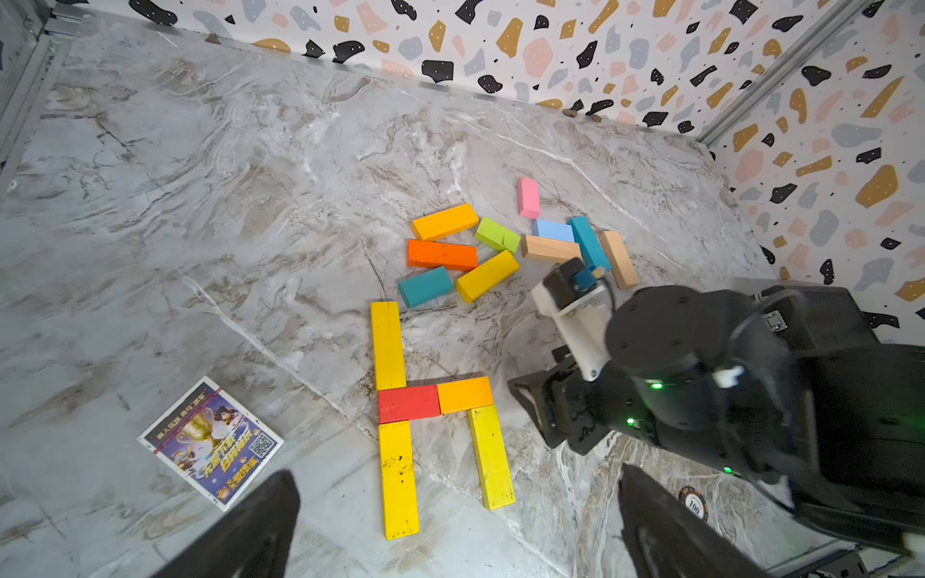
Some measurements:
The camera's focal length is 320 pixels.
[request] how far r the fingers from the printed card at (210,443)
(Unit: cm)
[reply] 27.1 cm
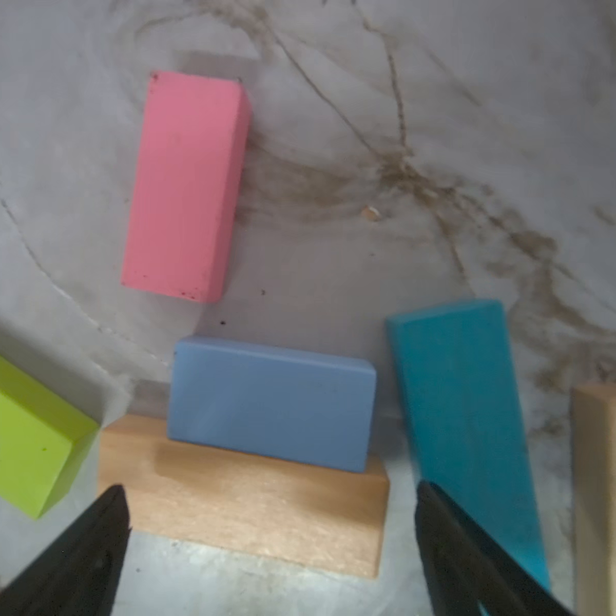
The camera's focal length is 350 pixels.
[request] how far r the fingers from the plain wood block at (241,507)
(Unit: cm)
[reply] 1.5 cm
